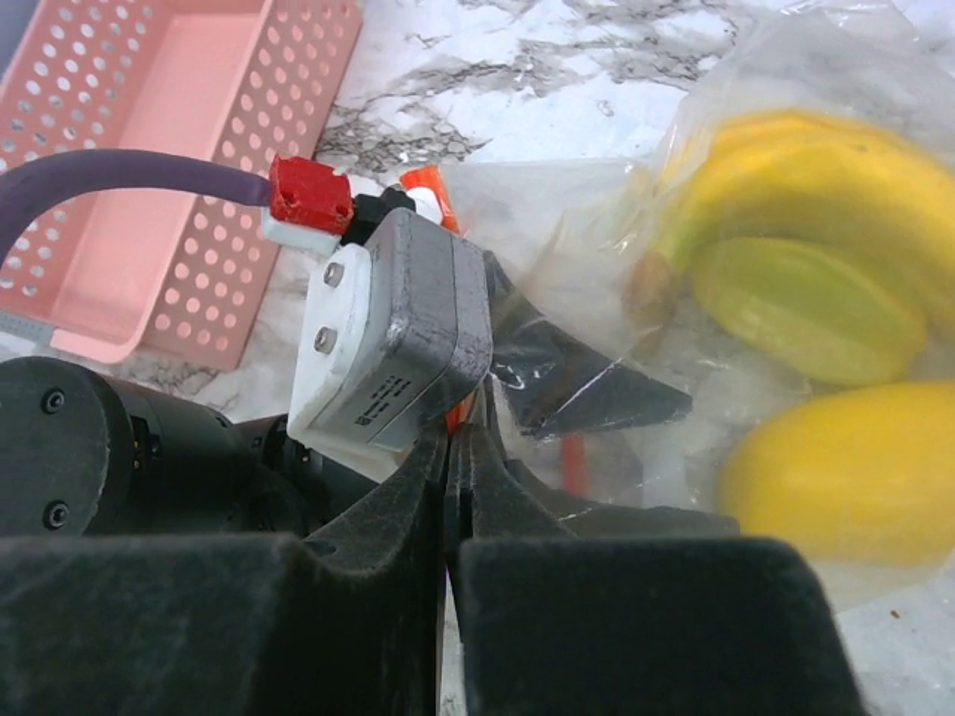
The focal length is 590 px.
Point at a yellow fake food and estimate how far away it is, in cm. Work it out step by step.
Location: (846, 478)
Opposite edges: (836, 396), (836, 558)
Span in pixels = 558 - 396 = 162 px
Physical span ≈ 6.9 cm
Distance = focal length × physical span / span in pixels = 590 × 6.9 / 162 = 25.1 cm
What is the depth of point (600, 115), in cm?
33.8
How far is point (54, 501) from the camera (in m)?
0.129
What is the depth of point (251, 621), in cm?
3.1
